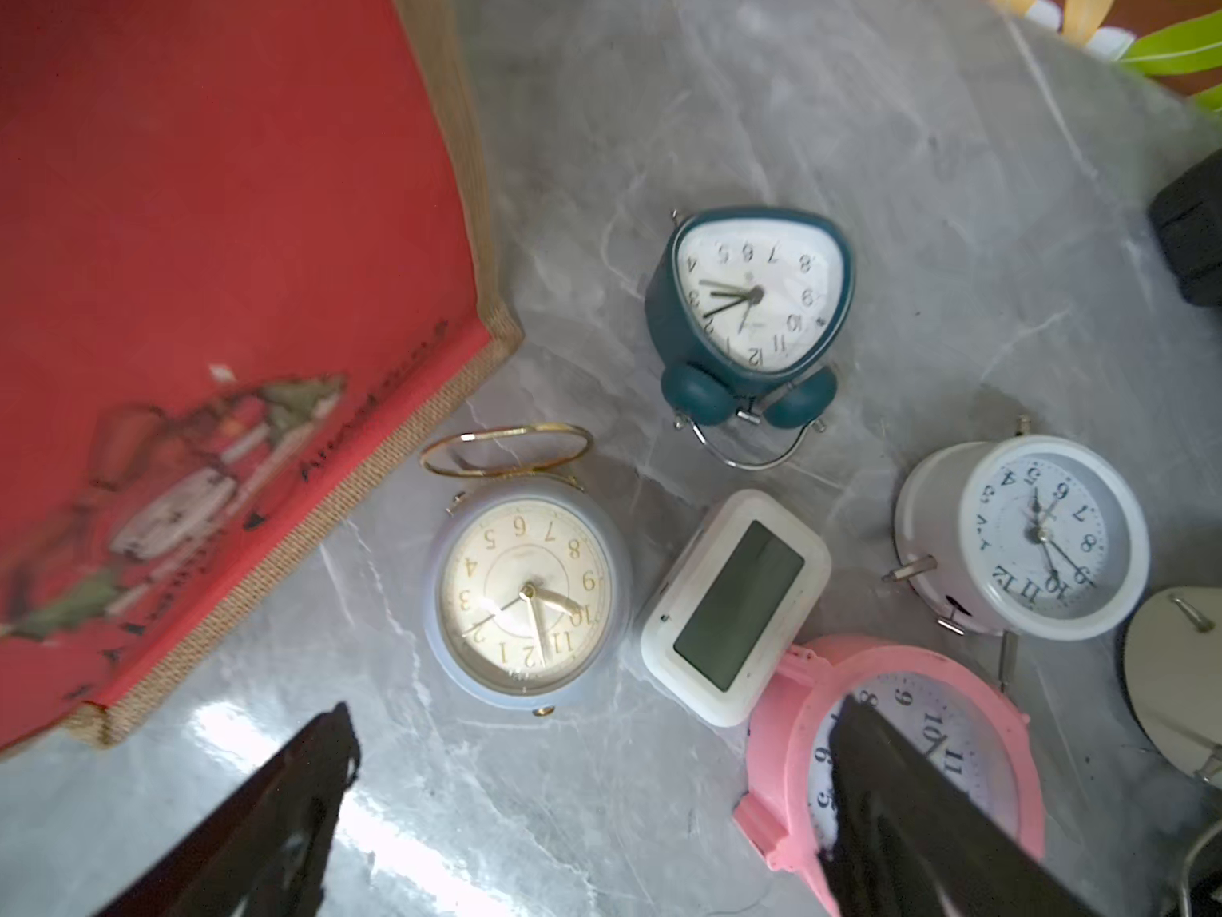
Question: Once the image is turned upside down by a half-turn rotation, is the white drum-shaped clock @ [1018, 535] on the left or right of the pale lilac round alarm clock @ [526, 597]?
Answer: Left.

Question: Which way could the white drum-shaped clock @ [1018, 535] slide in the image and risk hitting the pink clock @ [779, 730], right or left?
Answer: Left.

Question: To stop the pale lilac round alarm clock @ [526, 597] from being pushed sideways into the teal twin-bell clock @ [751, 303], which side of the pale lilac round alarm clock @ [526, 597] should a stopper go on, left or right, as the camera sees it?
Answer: Right.

